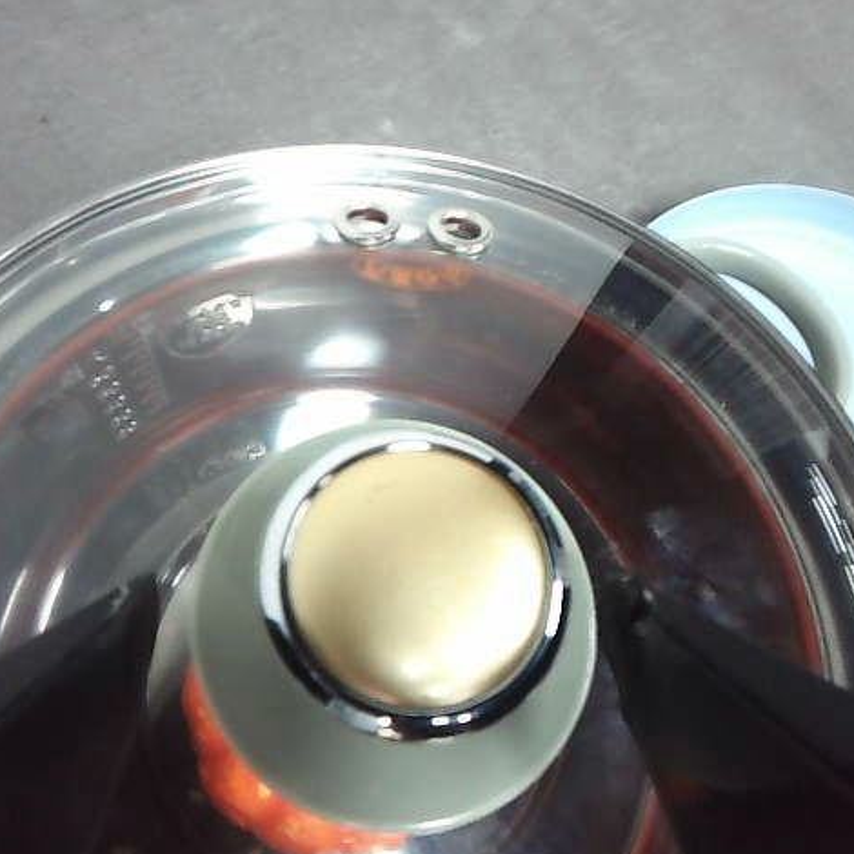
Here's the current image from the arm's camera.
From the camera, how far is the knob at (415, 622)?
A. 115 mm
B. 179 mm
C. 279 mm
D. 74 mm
A. 115 mm
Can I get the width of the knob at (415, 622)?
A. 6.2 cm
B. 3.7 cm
B. 3.7 cm
